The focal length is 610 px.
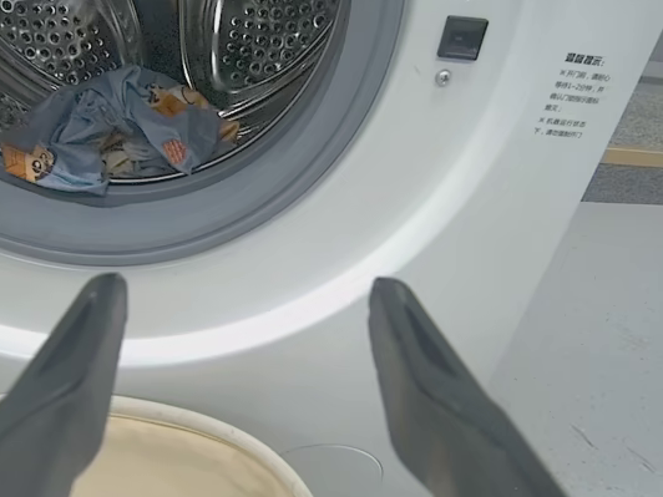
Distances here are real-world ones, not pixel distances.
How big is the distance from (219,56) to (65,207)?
337mm

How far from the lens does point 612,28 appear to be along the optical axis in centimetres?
31.6

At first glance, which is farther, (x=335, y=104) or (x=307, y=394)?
(x=307, y=394)

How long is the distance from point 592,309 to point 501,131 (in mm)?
698

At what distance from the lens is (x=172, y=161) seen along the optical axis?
1.427 feet

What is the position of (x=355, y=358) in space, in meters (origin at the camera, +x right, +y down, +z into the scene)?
(0.016, 0.079, 0.446)

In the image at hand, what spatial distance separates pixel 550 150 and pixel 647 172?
98.1cm

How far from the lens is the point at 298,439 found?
50.2 cm

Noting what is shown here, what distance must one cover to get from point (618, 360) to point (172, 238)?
2.349 ft

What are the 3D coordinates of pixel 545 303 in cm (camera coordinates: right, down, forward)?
(31.6, 8.2, 94.8)

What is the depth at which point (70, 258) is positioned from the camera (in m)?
0.380

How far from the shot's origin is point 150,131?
0.437 meters

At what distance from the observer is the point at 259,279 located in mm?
413

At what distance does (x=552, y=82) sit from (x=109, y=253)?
280 mm

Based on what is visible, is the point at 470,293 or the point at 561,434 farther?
the point at 561,434

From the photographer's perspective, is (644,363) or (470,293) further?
(644,363)

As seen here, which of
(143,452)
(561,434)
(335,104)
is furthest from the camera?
(561,434)

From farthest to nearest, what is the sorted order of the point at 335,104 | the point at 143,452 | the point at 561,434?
the point at 561,434
the point at 143,452
the point at 335,104

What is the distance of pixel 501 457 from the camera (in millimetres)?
75

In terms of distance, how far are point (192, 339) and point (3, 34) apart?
1.439 feet

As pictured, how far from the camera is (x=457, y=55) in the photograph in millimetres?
329

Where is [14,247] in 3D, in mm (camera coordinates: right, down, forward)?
(-202, 0, 370)

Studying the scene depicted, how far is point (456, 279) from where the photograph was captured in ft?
1.344
